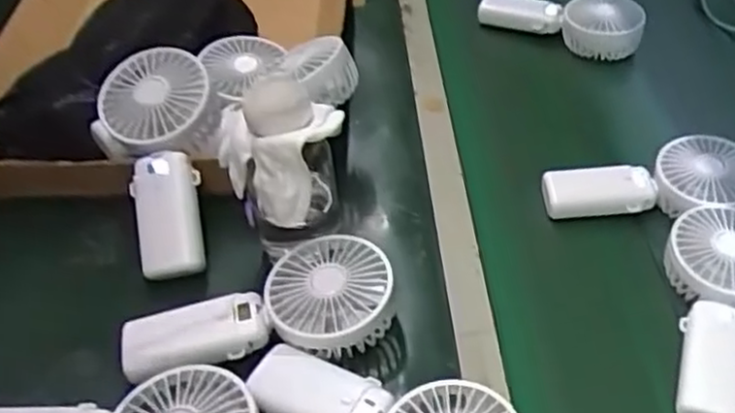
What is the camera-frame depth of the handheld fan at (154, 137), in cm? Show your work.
Edge pixels: (144, 49), (175, 278)
Actual size parallel to the image plane ~ 18.3 cm
Size in pixels = sqrt((175 - 144)**2 + (278 - 49)**2) = 231 px
Focal length ~ 730 px
Depth = focal length * actual size / size in pixels = 730 * 18.3 / 231 = 57.8 cm
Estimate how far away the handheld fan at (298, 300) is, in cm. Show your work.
Edge pixels: (122, 326), (394, 292)
Actual size parallel to the image plane ~ 19.0 cm
Size in pixels = sqrt((394 - 122)**2 + (326 - 292)**2) = 274 px
Depth = focal length * actual size / size in pixels = 730 * 19.0 / 274 = 50.6 cm
